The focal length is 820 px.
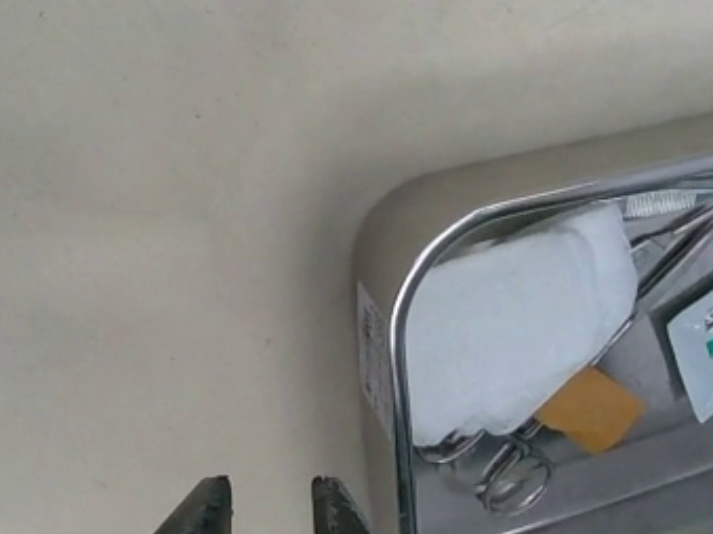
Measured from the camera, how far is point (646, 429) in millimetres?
302

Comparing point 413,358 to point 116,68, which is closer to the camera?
point 116,68

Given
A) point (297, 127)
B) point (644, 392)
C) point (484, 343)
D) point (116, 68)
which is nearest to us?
point (116, 68)

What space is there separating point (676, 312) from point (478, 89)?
11.4 centimetres

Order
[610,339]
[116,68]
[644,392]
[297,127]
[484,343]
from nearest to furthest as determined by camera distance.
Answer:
1. [116,68]
2. [297,127]
3. [484,343]
4. [610,339]
5. [644,392]

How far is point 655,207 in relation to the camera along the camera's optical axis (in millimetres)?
262

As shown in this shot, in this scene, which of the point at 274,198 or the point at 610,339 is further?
the point at 610,339

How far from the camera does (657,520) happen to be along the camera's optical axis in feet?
0.996

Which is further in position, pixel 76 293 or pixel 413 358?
pixel 413 358

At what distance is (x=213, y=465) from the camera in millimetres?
240

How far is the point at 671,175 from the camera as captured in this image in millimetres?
209

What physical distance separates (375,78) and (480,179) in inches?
1.46

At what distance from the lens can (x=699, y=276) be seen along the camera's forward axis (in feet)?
0.922

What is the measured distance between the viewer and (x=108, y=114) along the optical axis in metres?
0.194

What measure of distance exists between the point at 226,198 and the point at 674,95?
0.447ft

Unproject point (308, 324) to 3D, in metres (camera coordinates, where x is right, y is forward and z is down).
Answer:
(-0.014, 0.234, 0.017)

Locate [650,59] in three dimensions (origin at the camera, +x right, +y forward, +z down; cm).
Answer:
(8.3, 24.3, -5.8)

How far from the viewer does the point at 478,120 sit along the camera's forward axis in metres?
0.230

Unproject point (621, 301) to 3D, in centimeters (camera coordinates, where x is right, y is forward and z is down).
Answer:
(8.0, 25.2, 1.1)

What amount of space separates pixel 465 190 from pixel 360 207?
3.3cm

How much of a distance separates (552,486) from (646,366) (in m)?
0.055

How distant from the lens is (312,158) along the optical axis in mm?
216

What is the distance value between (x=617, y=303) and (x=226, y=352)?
0.118 metres
